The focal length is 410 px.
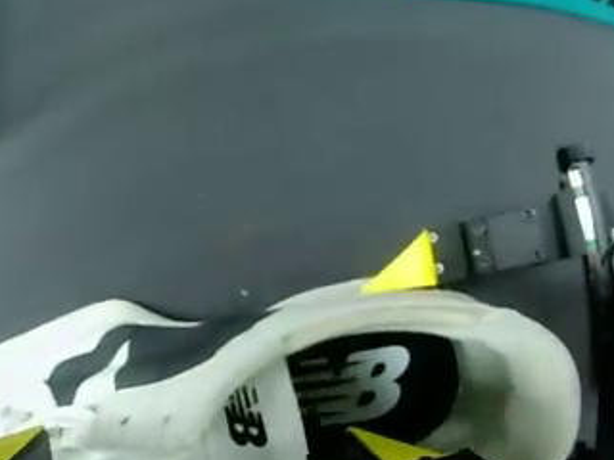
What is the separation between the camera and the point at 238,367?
10.3 centimetres

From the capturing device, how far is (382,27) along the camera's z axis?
0.23m

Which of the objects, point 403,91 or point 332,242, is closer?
point 332,242

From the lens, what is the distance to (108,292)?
191 mm

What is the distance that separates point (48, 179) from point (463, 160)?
0.780ft

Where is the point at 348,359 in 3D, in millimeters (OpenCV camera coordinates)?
(18, 50, 155)

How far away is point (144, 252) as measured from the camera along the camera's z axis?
0.20 m

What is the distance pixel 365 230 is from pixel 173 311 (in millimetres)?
105

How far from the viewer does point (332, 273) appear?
199 millimetres

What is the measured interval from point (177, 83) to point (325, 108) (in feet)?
0.28

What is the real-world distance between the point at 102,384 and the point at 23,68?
0.24 meters

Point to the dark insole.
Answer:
[352, 388]

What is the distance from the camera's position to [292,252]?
0.20 meters

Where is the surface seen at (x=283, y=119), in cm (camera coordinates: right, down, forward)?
(-1.1, -6.0, 21.4)

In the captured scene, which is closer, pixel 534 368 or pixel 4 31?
pixel 534 368

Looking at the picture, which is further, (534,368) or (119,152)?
(119,152)

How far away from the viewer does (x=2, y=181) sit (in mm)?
200

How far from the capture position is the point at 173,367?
0.11 meters
